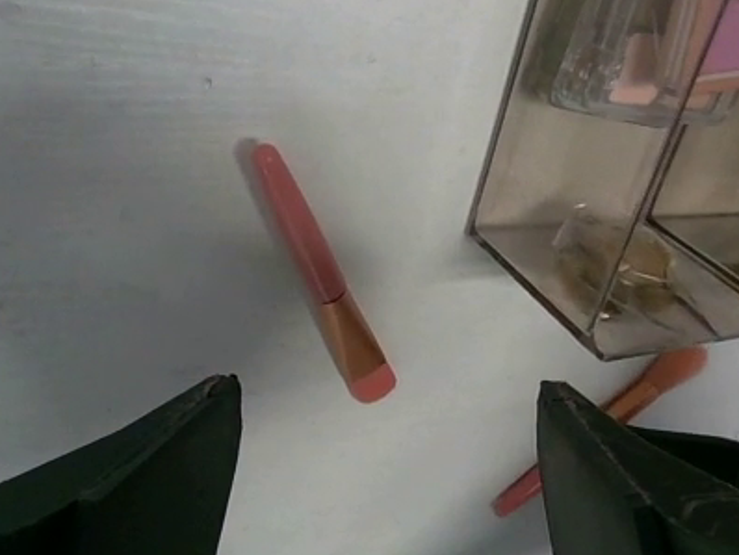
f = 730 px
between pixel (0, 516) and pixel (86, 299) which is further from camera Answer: pixel (86, 299)
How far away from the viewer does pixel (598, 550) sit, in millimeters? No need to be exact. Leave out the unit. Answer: 96
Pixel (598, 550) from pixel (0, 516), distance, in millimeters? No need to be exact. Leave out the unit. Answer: 73
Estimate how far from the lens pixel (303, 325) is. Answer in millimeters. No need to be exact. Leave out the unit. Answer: 219
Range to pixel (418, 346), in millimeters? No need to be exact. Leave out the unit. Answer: 246
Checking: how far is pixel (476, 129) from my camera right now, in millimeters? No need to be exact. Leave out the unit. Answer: 209
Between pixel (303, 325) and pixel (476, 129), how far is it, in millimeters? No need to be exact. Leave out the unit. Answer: 77
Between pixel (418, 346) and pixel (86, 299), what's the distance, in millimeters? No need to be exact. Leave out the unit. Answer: 108
